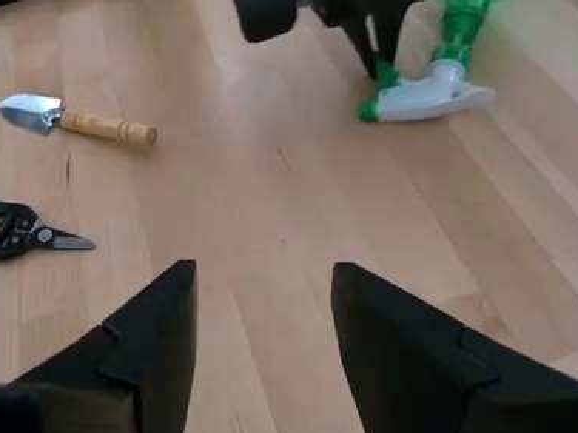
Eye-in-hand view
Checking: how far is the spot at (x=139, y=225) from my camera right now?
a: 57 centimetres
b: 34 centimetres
b: 34 centimetres
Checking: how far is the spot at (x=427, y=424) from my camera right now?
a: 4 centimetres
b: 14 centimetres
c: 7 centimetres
c: 7 centimetres
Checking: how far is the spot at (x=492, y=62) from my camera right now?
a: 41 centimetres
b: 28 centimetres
a: 41 centimetres
